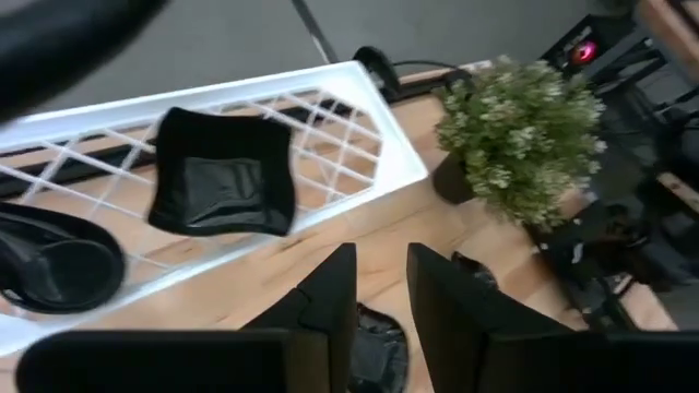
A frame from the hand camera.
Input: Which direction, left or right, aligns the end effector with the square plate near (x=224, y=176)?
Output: Left
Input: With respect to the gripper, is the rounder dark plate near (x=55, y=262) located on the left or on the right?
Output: Left
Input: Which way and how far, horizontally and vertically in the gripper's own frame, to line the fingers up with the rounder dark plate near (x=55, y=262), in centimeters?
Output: Left 17.0 centimeters, then down 4.1 centimeters
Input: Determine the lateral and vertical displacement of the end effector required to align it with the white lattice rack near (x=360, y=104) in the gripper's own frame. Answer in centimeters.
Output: Left 0.2 centimeters, then up 2.5 centimeters
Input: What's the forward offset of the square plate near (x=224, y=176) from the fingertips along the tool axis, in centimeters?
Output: About 13.9 centimeters
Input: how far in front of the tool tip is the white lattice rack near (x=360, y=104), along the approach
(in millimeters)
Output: About 263 millimeters
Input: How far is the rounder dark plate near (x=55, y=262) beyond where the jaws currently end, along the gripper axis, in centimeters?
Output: About 6.9 centimeters
